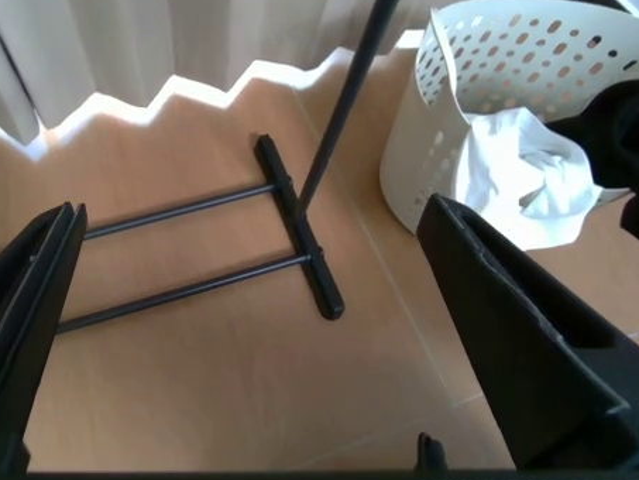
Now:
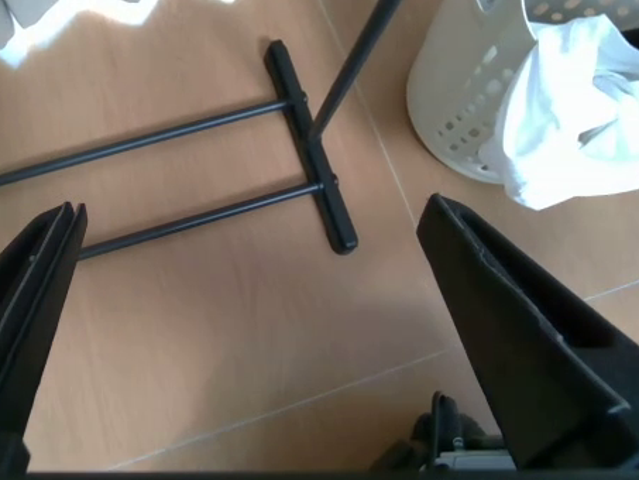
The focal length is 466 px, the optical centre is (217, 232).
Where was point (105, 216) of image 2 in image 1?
[113, 284]
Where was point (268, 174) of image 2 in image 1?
[260, 248]
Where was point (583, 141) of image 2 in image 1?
[523, 205]
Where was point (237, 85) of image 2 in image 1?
[231, 172]
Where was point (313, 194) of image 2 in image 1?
[302, 264]
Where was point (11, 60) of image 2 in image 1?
[34, 154]
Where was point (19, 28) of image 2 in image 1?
[43, 129]
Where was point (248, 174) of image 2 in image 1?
[243, 248]
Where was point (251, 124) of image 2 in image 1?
[244, 205]
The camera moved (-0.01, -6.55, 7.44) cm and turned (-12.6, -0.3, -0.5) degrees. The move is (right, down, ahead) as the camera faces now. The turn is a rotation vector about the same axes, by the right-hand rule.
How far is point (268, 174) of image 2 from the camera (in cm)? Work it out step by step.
Same point in image 1: (260, 248)
Lens distortion: small
With the camera's turn undone = (260, 248) rotated by (12.6, 0.3, 0.5) degrees = (264, 145)
Shift in y = 145 - 174 = -29 px
Pixels from centre = 145 - 232 = -87 px
Depth = (focal length · move down - pixels from centre · move ahead) / shift = (466 · (-6.55) - (-87) · 7.44) / (-29) = (-3052.3 - (-647.28)) / (-29) = -2405.02 / (-29) = 82.9 cm
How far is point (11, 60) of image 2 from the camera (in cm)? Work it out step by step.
Same point in image 1: (34, 154)
Lens distortion: small
With the camera's turn undone = (34, 154) rotated by (12.6, 0.3, 0.5) degrees = (26, 41)
Shift in y = 41 - 60 = -19 px
Pixels from centre = 41 - 232 = -191 px
Depth = (focal length · move down - pixels from centre · move ahead) / shift = (466 · (-6.55) - (-191) · 7.44) / (-19) = (-3052.3 - (-1421.04)) / (-19) = -1631.26 / (-19) = 85.9 cm
